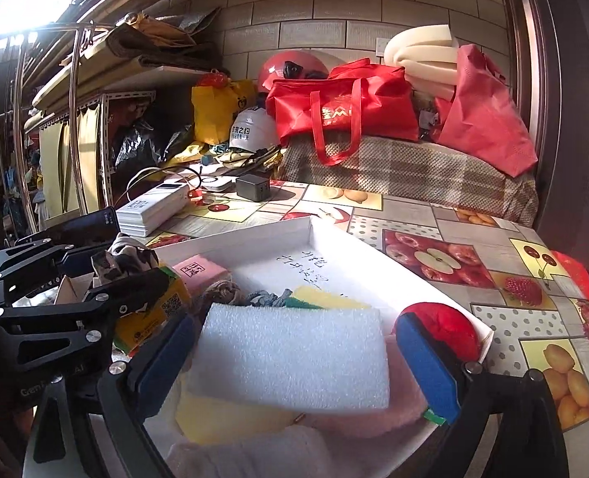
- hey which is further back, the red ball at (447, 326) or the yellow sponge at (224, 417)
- the red ball
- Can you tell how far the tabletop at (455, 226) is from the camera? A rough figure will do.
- 0.40 meters
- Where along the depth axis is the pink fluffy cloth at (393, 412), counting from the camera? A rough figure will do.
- 0.10 meters
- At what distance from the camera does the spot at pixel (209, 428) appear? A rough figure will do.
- 0.10 meters
